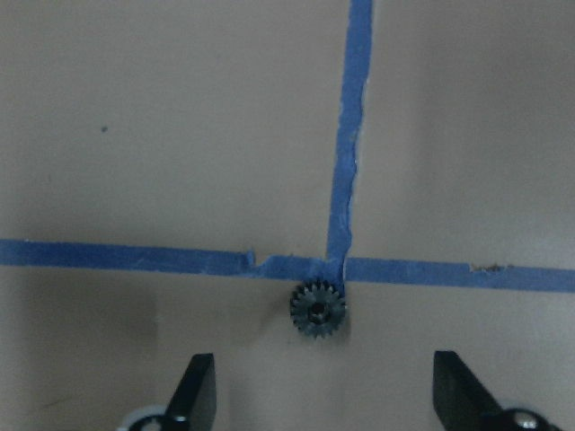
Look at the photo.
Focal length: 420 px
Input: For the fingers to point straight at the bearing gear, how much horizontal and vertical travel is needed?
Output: left 0.1 centimeters, up 2.2 centimeters
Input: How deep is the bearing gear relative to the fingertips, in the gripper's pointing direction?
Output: about 0.7 centimeters
